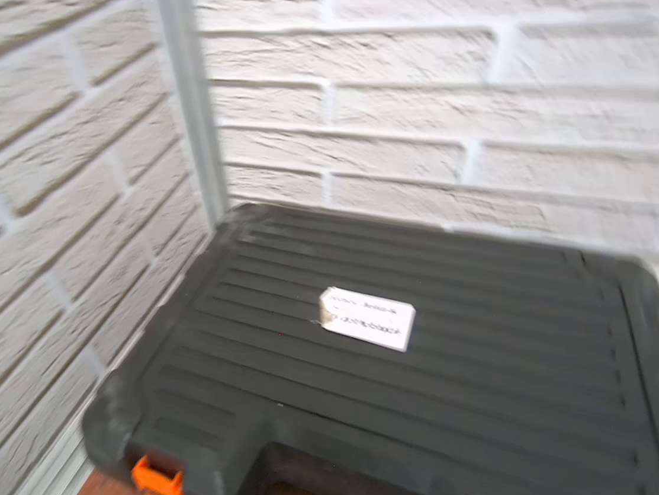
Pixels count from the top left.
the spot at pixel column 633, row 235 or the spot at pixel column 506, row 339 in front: spot at pixel column 506, row 339
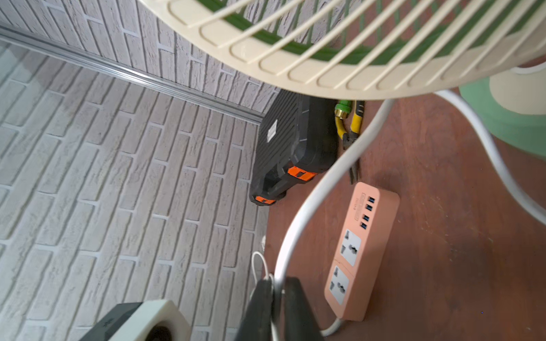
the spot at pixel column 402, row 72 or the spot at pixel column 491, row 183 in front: spot at pixel column 402, row 72
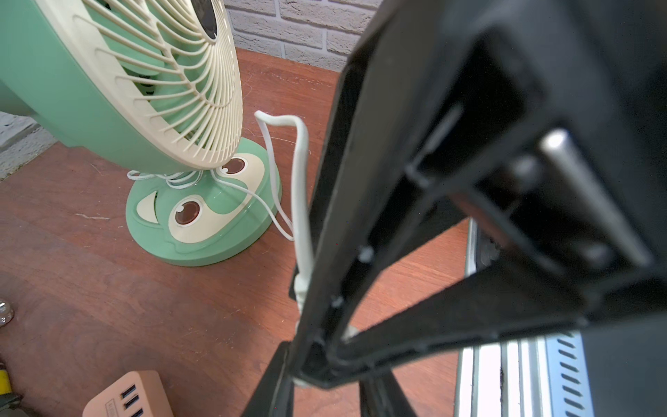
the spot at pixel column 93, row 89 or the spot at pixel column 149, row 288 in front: spot at pixel column 93, row 89
